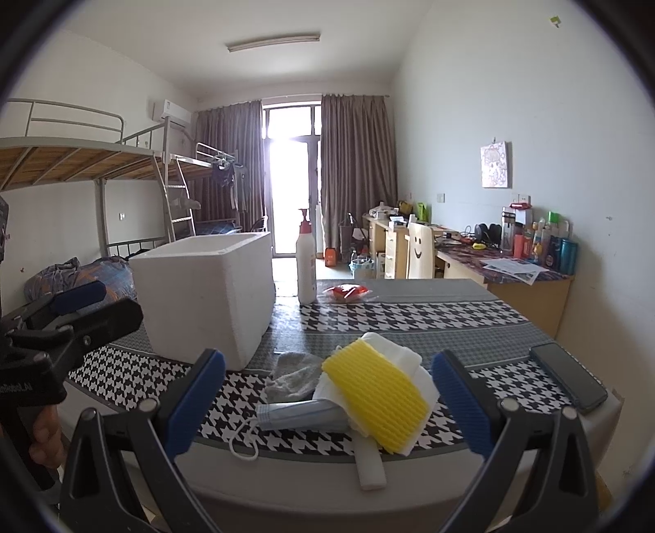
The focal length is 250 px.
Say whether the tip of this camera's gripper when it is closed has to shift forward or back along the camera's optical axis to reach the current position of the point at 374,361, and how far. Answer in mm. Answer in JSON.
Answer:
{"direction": "forward", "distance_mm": 102}

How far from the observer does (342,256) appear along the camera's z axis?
3516 mm

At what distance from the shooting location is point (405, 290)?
58.1cm

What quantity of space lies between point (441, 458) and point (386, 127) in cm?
410.7

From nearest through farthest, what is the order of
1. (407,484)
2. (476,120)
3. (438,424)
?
(407,484) < (438,424) < (476,120)

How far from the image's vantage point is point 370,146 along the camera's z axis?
341.8 centimetres

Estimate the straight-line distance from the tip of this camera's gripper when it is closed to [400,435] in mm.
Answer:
136

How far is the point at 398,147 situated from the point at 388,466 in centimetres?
389.0

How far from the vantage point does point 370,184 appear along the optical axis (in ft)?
11.781

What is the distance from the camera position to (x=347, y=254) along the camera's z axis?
3454 mm

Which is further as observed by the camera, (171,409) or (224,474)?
(224,474)

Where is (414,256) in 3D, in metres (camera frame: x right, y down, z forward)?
(0.484, -0.131, 1.355)

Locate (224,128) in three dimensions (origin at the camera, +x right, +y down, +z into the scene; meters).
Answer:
(-1.680, -2.448, 3.275)

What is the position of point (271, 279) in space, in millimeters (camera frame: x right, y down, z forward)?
(-97, -2, 425)

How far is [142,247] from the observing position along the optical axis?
2.155m

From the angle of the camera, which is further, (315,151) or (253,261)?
(315,151)

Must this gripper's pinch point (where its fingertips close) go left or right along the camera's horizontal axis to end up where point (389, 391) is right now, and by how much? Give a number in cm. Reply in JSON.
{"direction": "right", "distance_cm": 5.5}

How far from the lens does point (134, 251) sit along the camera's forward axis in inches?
81.32

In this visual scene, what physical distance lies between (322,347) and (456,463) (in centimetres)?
25.0

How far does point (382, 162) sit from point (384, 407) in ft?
12.677

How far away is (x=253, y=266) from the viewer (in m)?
0.336

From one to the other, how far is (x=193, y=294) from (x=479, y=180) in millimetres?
1823

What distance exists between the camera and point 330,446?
19.8 centimetres

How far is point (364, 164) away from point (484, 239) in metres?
2.804

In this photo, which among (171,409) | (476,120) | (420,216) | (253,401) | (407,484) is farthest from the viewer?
(420,216)

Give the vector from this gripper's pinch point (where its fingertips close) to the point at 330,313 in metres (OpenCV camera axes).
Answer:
(0.002, 0.028, 0.348)
